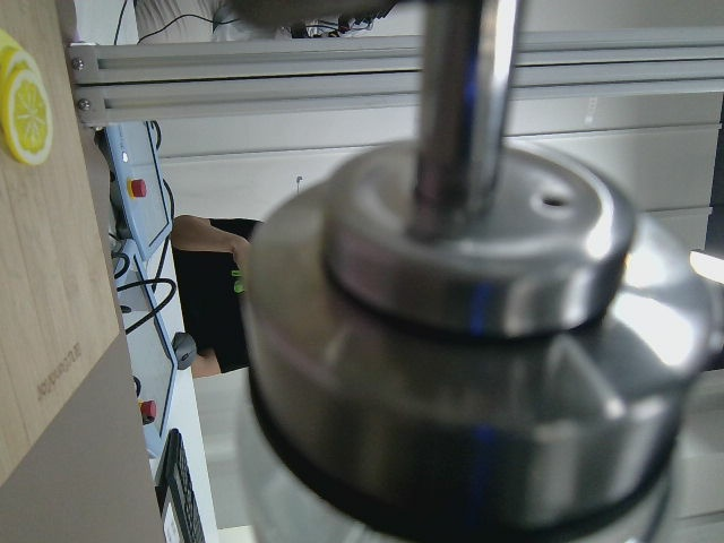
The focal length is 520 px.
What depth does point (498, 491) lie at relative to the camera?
0.14 meters

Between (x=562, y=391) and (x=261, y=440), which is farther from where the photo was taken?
(x=261, y=440)

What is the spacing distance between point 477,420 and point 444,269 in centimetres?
4.2

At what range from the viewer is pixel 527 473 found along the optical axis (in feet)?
0.45

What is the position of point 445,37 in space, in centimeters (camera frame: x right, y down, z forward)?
(2.1, -5.9, 13.2)

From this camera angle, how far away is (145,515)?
533 millimetres

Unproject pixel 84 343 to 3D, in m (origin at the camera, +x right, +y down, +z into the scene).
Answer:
(-0.211, 0.056, 0.396)

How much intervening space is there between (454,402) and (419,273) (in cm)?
3.7

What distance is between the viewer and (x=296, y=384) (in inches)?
5.83

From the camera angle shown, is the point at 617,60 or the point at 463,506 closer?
the point at 463,506

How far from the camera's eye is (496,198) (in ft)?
0.56

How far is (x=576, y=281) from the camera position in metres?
0.15

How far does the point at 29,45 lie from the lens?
351 mm

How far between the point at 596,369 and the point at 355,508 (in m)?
0.08

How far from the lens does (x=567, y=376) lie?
14.7 centimetres

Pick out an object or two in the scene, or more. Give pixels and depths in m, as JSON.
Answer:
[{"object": "blurred metal cap", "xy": [475, 338], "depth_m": 0.148}]

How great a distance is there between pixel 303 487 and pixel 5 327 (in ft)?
0.73

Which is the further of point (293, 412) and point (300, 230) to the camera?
point (300, 230)
